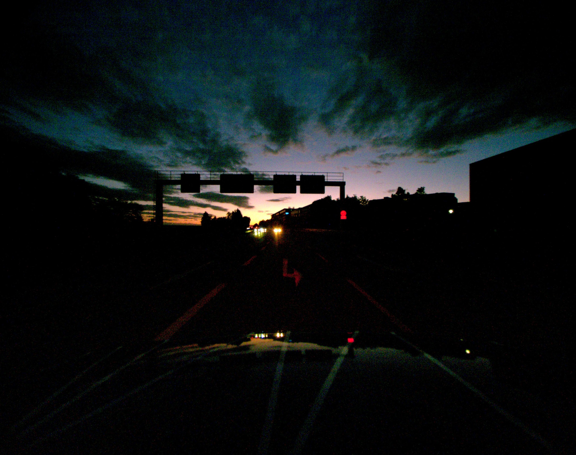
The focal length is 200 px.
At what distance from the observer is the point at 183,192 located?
943 inches

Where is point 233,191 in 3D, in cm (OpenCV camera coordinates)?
(-664, -461, 2421)

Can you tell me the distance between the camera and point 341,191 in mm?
23865

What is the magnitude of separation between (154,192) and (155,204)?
1423mm

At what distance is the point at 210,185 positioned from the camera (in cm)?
2360

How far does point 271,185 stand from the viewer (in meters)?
23.9

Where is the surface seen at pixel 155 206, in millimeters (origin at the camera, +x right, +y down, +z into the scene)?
(-15165, -2585, 22861)

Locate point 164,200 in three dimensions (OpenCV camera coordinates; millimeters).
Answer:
(-14792, -3452, 23992)

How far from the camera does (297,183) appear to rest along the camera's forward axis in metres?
23.9

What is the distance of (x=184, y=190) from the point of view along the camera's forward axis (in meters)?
23.9

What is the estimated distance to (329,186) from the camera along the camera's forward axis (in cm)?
2429

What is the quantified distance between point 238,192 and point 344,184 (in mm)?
12551

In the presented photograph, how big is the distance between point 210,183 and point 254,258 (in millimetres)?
15440

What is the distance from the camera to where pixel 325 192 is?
81.4ft

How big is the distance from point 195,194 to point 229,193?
154 inches

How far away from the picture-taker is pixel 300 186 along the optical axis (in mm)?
24430
